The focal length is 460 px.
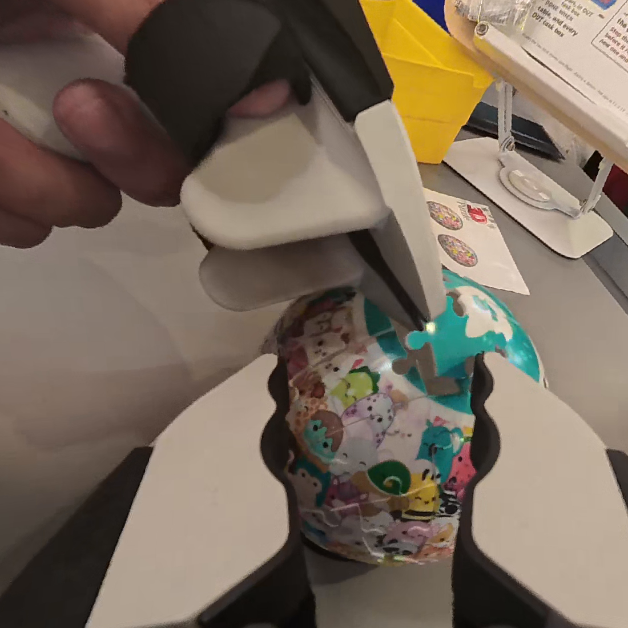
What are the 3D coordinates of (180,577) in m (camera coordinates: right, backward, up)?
(-0.019, -0.065, -0.038)

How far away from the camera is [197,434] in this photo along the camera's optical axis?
9.6 cm

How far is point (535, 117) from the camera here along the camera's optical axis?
821mm

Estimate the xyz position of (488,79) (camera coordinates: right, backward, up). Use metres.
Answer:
(0.187, -0.497, 0.235)

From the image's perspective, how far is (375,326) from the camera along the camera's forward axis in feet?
0.50

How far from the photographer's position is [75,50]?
145mm

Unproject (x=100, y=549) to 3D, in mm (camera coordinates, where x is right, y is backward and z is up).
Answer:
(-32, -71, -37)

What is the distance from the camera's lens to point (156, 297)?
1.017 ft

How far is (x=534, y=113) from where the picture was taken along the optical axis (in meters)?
0.83

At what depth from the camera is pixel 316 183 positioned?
0.12 meters

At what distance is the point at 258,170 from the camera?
0.12 metres

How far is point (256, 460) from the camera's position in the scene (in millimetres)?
86
